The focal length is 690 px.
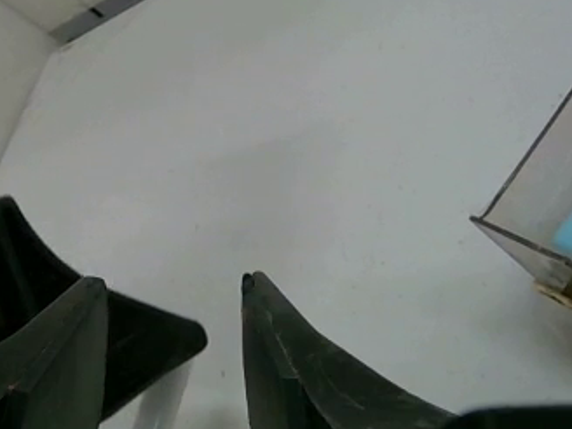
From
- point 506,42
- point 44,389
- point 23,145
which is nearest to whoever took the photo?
point 44,389

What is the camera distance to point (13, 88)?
0.909 meters

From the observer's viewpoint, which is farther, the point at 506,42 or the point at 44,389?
the point at 506,42

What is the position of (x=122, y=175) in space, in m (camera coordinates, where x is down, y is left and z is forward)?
(-0.037, 0.152, 0.629)

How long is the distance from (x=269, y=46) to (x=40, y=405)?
0.518 meters

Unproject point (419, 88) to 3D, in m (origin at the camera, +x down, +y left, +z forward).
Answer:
(-0.077, -0.080, 0.432)

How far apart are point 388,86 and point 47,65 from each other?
64.1 cm

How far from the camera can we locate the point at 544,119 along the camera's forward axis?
0.364 metres

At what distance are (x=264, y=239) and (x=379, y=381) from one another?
0.366 metres

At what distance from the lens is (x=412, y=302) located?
0.361 meters

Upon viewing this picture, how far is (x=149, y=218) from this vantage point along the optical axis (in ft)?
1.845

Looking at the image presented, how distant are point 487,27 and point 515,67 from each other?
0.042 metres

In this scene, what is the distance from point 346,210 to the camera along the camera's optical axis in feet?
1.387

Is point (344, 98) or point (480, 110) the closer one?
point (480, 110)

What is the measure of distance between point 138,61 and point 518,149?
0.479 meters

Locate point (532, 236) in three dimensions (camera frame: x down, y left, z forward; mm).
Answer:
(9, -105, 311)

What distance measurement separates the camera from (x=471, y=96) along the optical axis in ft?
1.320

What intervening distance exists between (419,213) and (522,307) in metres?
0.083

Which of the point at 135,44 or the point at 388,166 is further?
the point at 135,44

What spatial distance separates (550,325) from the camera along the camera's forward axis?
311mm

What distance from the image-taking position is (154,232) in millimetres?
546

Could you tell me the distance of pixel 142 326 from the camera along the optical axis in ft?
1.009

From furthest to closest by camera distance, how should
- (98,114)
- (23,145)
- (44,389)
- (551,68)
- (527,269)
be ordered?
(23,145)
(98,114)
(551,68)
(527,269)
(44,389)
